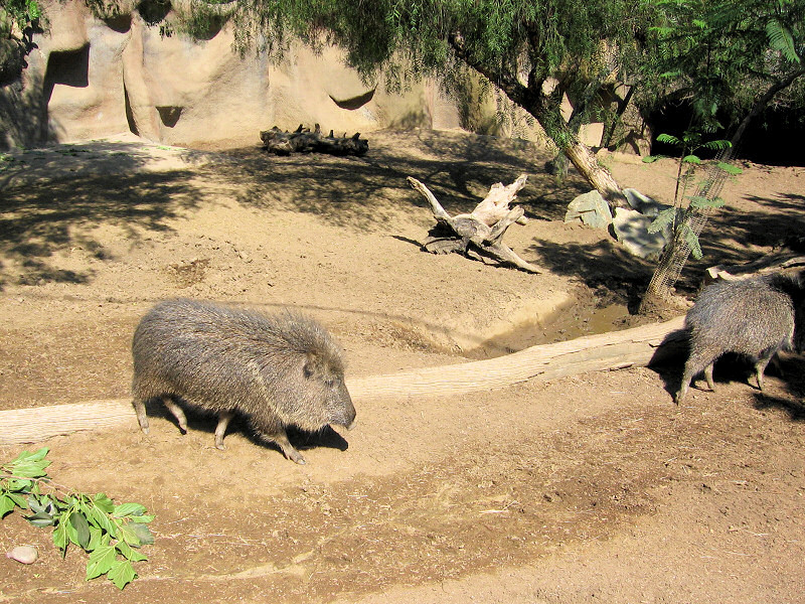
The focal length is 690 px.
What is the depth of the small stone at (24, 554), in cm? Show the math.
Opposite edges: (6, 554), (38, 555)
Actual span ≈ 15.5 cm
Span in the image = √((38 − 6)² + (555 − 554)²) = 32 px
Depth = focal length × actual span ÷ span in the image = 690 × 15.5 ÷ 32 = 334.2 cm
